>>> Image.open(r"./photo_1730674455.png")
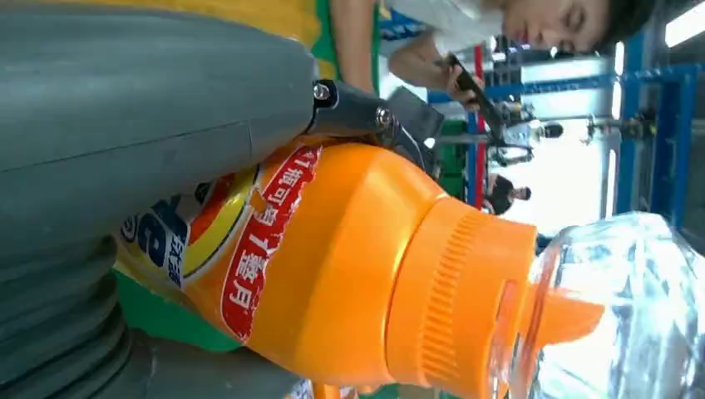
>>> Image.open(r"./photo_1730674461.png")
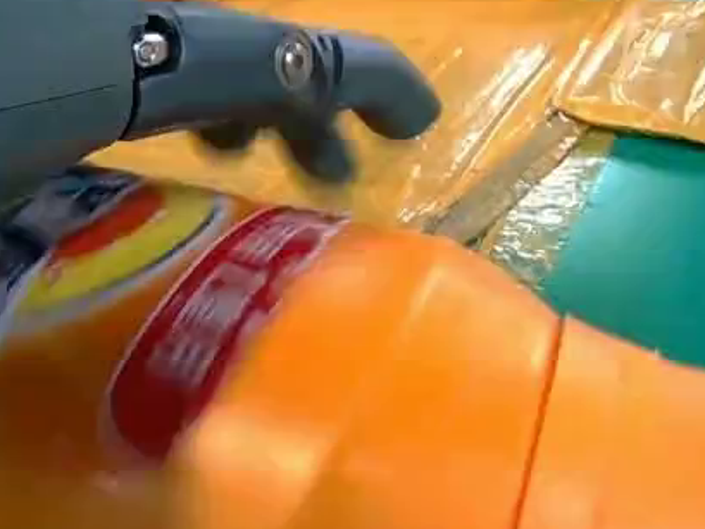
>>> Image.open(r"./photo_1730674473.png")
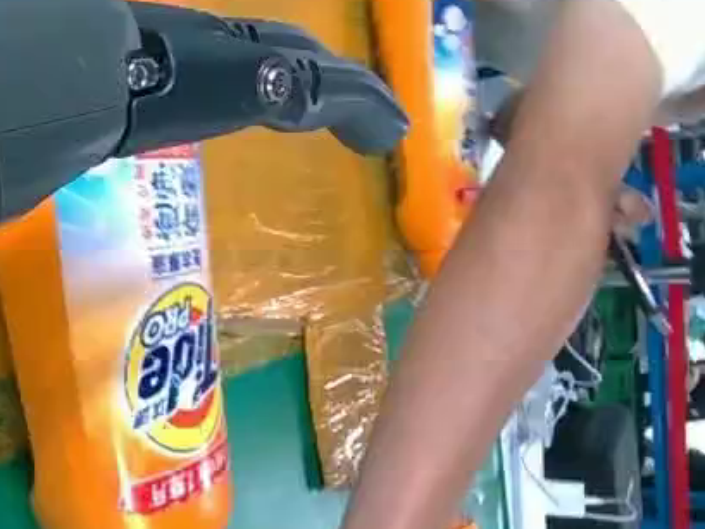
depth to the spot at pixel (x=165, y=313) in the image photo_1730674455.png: 34.5 centimetres
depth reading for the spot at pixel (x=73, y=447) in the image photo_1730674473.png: 25.1 centimetres
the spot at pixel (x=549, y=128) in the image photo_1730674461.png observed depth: 30.5 centimetres
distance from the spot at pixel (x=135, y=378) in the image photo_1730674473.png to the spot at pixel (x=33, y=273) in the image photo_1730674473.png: 5.3 centimetres
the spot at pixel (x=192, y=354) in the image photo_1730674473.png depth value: 27.5 centimetres
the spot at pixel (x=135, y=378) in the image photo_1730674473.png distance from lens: 25.6 centimetres
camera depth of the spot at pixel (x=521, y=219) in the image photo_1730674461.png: 25.8 centimetres
